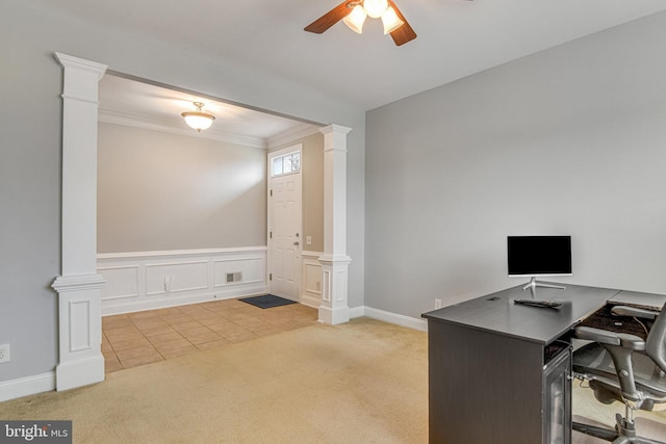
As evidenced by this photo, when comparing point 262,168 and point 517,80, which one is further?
point 262,168

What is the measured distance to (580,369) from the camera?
1.80m

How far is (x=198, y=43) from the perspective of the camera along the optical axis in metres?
2.90

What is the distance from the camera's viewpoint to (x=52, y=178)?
2.52 meters

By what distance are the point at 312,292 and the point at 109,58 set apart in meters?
3.73

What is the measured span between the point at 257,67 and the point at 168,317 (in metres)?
3.36

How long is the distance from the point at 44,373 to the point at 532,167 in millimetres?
4194

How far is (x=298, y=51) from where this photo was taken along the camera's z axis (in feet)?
9.99

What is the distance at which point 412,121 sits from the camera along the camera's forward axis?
404 centimetres

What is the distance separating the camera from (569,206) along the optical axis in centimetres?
284

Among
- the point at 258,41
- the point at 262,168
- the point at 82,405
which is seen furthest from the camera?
the point at 262,168

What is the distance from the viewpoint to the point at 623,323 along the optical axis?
211cm

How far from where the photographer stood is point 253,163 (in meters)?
6.07

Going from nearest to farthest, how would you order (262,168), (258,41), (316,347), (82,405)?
(82,405) < (258,41) < (316,347) < (262,168)

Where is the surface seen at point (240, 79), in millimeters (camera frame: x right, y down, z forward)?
(-908, -1406, 3402)

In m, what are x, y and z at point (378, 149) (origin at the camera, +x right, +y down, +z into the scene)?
(0.58, -0.94, 4.43)

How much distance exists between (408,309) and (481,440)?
97.9 inches

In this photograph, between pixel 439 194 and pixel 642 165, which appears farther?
pixel 439 194

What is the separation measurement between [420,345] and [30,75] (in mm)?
3919

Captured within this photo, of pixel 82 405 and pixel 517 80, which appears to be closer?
pixel 82 405

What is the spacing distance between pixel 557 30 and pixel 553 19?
19cm

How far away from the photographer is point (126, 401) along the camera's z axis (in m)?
2.39

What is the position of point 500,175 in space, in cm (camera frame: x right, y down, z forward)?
(159, -45, 328)
